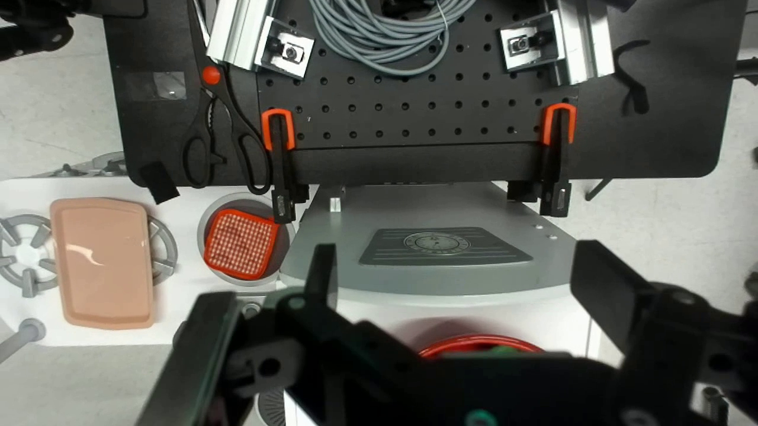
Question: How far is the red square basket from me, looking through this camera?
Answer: 29.0in.

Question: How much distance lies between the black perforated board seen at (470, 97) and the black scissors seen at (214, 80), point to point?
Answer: 9.5in.

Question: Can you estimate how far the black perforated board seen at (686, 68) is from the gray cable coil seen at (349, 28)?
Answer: 12.9in.

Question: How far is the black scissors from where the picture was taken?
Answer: 16.0in.

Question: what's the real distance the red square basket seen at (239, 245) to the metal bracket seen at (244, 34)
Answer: 17.6in.

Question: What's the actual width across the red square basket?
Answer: 4.2in.

